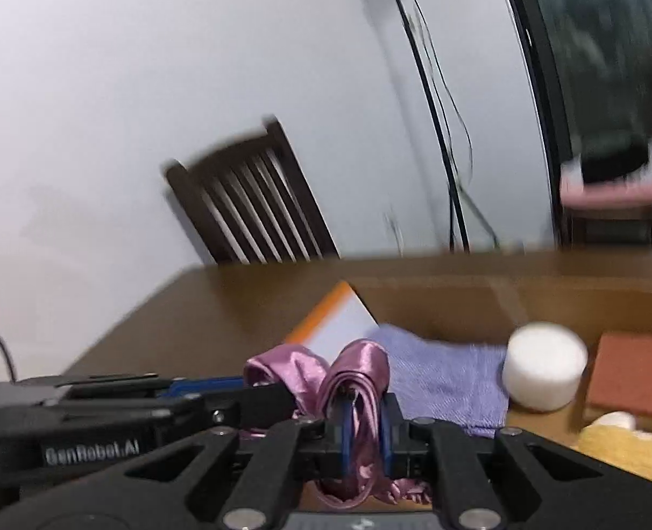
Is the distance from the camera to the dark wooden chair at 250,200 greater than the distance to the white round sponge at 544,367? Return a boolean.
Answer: true
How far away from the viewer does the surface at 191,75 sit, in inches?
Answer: ~35.0in
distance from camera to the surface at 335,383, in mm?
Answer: ~141mm
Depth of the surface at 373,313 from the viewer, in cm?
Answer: ~36.0cm
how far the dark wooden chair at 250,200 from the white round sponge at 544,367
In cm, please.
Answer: ~85.6cm
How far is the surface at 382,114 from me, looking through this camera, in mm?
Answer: ~1586mm
